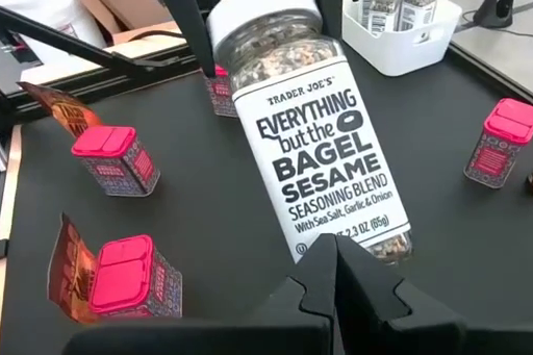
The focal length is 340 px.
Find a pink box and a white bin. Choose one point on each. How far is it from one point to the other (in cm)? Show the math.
Pink box: at (512, 123), depth ≈ 36.0 cm
White bin: at (391, 51), depth ≈ 53.1 cm
Offset across the image ≈ 17.0 cm
Depth offset = 53.1 − 36.0 = 17.1 cm
Distance = √(offset across the image² + depth offset²) = √(17.0² + 17.1²) = 24.1 cm
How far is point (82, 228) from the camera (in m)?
0.416
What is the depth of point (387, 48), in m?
0.529
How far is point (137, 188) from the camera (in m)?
0.429
